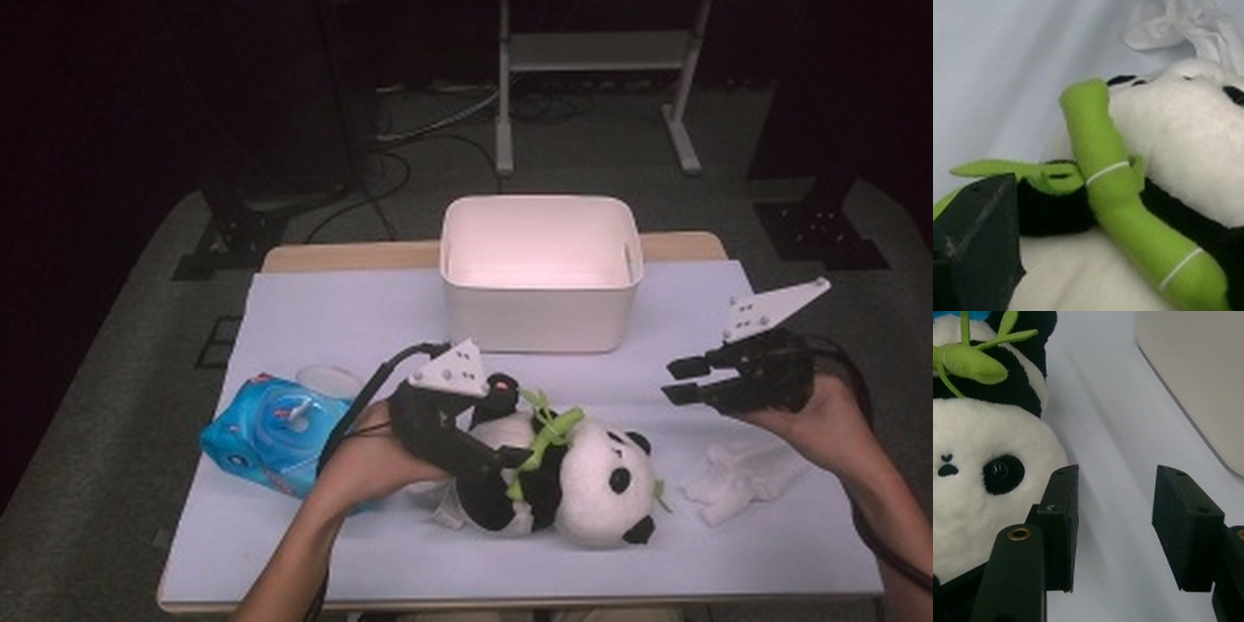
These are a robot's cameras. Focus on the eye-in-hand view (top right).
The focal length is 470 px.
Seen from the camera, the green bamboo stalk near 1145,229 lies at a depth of 5.8 in.
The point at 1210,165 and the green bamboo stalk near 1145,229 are 1.6 in apart.
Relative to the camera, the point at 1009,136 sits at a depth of 13.0 in.
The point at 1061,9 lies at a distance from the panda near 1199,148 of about 10.9 in.
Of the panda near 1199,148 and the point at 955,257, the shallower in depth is the point at 955,257.
